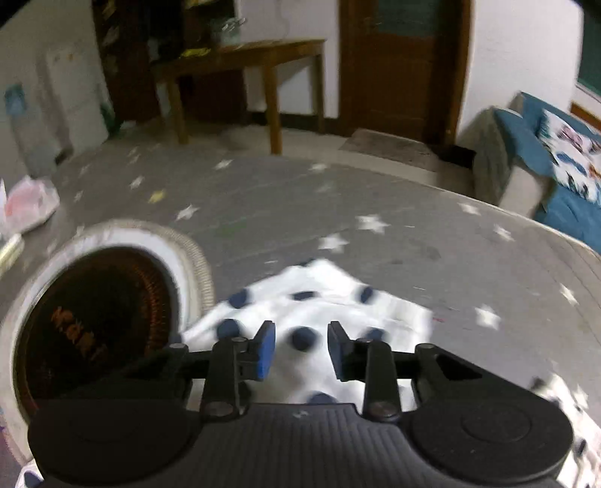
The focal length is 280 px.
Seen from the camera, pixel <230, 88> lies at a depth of 2.005 metres.
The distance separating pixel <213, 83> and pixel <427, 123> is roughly 1.825 metres.
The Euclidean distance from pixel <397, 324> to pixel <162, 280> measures 0.204 metres.
